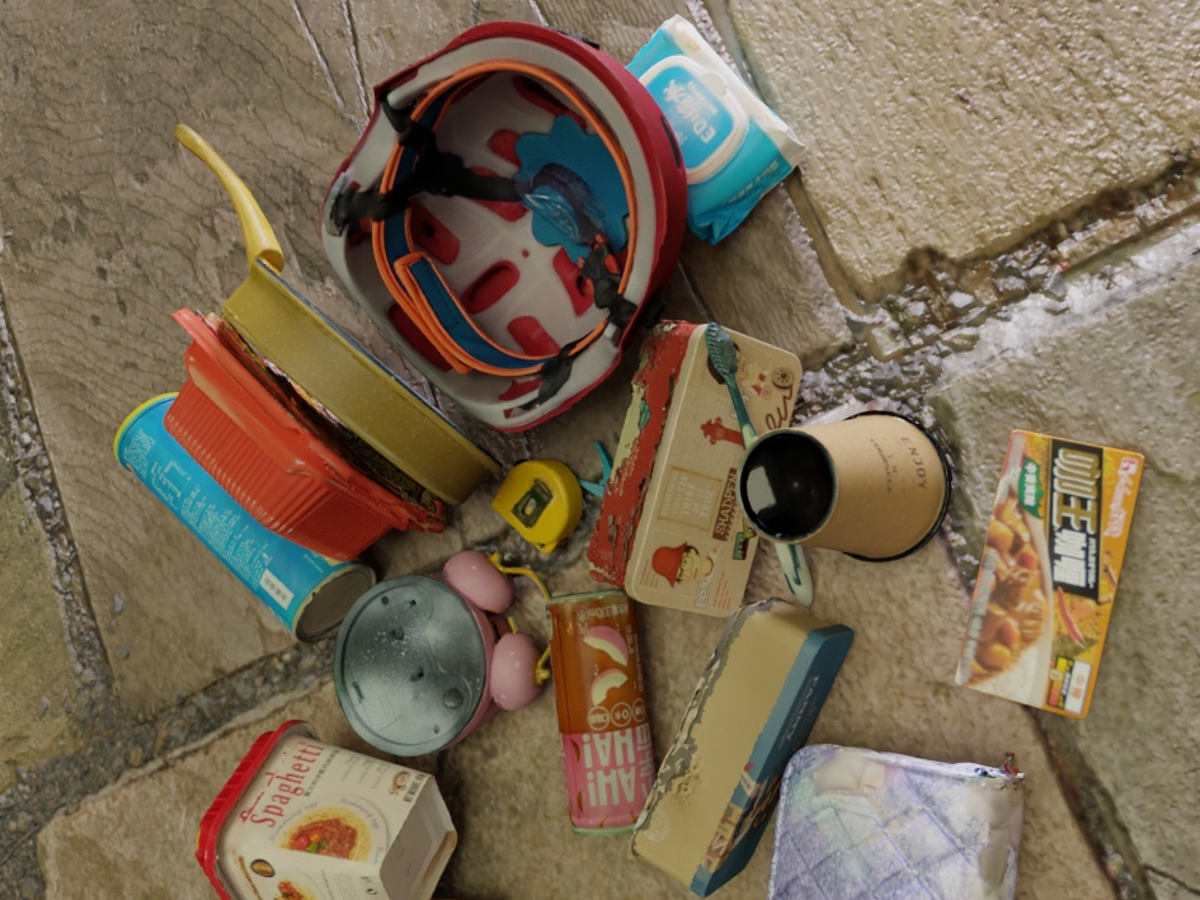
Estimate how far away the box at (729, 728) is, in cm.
68.8
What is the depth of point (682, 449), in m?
0.68
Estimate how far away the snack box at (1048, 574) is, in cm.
67.1
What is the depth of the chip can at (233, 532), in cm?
83.7
